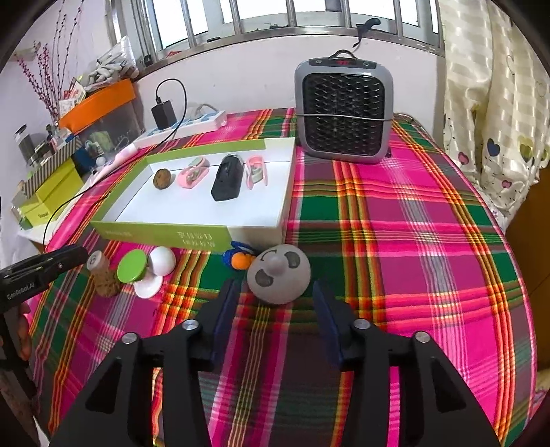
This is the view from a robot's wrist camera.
[request] If rows were numbered upward starting from the bottom edge, which of the grey heater or the grey panda-faced ball would be in a lower-numbered row?
(a) the grey panda-faced ball
(b) the grey heater
[reply] (a) the grey panda-faced ball
[request] If you crop this photo a little at a time from the top edge, which of the grey heater or the grey panda-faced ball gets cut off first?
(a) the grey panda-faced ball
(b) the grey heater
[reply] (b) the grey heater
